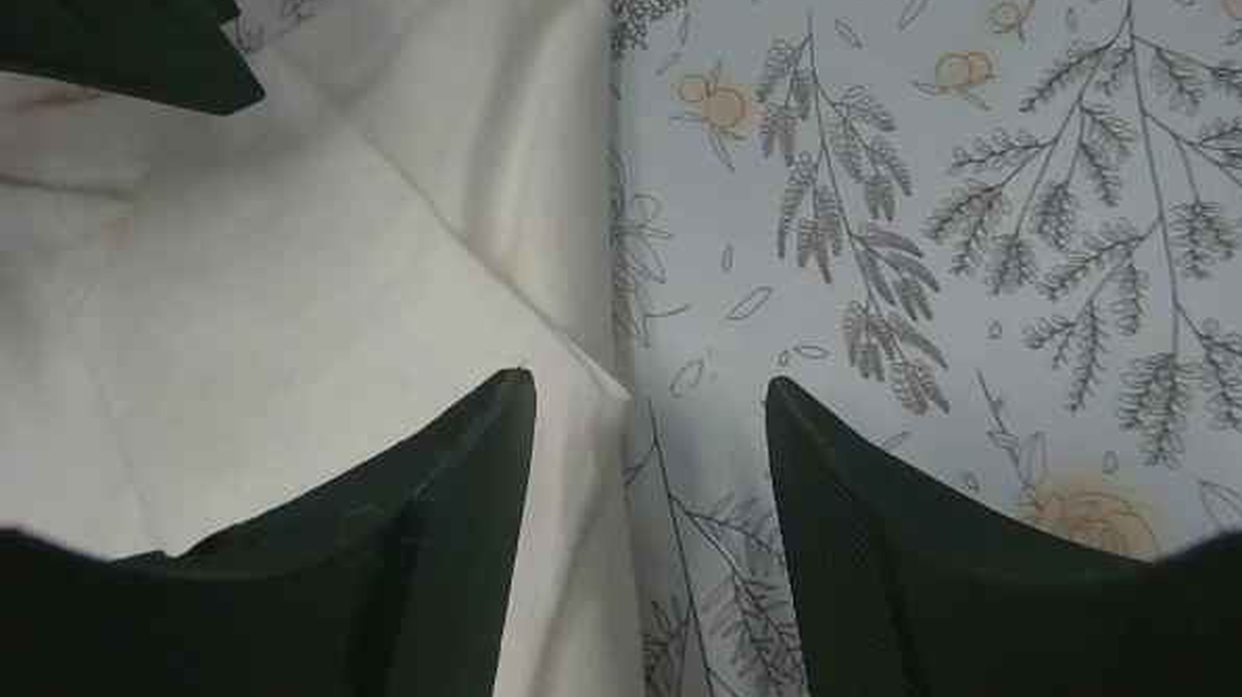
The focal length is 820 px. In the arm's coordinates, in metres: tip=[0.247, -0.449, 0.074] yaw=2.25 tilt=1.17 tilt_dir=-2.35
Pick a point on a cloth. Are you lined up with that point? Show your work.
Cloth: at (247, 295)
Spot straight below the gripper: (705, 427)
Gap right in the picture ≈ -0.126 m
Gap up in the picture ≈ 0.037 m
Picture right, in the arm's axes = (cos(yaw), sin(yaw)) = (cos(2.25), sin(2.25)) = (-0.628, 0.778)
Picture up, in the arm's axes = (-sin(yaw), cos(yaw)) = (-0.778, -0.628)
Move = gap right * picture right + gap up * picture up = -0.126 * (-0.628, 0.778) + 0.037 * (-0.778, -0.628) = (0.050, -0.121) m
Target = tip + move = (0.247, -0.449) + (0.050, -0.121) = (0.297, -0.570) m
Distance to move = sqrt(0.050^2 + (-0.121)^2) = 0.131 m
Lined up (within 0.02 m)? 0.131 >= 0.02, so no
